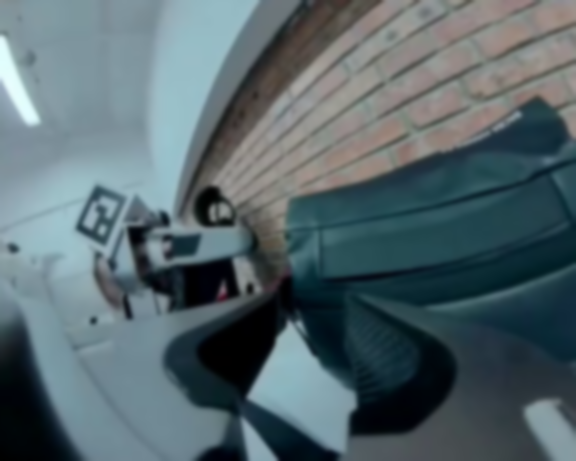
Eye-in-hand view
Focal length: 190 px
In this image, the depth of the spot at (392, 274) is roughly 13.5 cm.
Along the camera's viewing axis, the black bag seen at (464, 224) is 9.6 cm out.
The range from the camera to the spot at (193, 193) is 153.9 cm.
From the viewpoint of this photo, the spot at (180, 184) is 131.4 cm away.
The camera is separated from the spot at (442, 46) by 16.4 cm.
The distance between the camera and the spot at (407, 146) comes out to 29.8 cm.
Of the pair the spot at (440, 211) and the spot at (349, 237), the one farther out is the spot at (349, 237).
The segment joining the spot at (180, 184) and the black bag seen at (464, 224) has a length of 157.0 cm.
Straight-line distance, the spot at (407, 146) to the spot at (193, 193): 163.8 cm.
